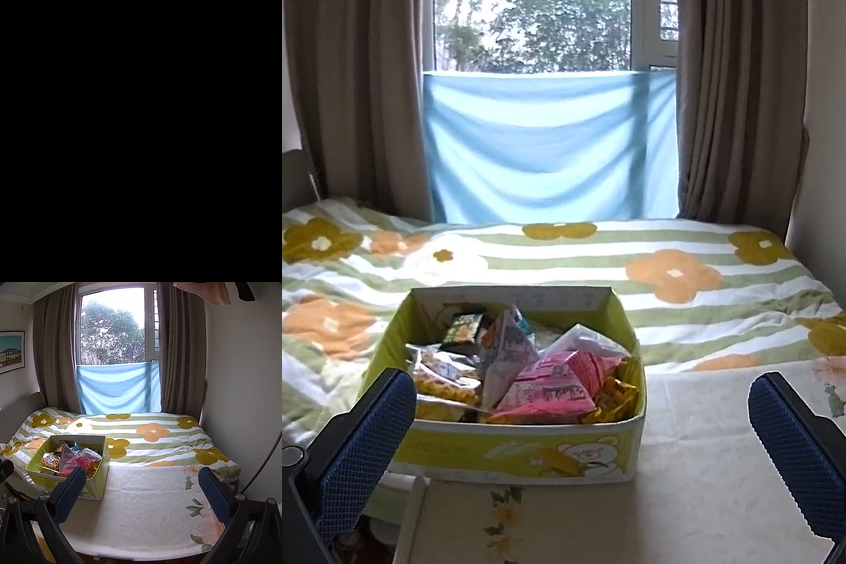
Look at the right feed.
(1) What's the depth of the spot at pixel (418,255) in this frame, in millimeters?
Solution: The depth is 1358 mm.
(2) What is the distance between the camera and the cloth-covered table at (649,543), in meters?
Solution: The cloth-covered table at (649,543) sits about 0.364 m away.
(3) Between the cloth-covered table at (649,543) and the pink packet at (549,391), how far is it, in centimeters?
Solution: I get 21.0 cm.
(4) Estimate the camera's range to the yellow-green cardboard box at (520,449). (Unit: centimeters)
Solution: It's roughly 38.3 cm from the lens.
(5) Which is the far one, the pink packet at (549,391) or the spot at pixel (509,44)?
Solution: The spot at pixel (509,44), I'd say.
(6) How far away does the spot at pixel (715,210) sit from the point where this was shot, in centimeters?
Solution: Somewhere near 164.7 cm.
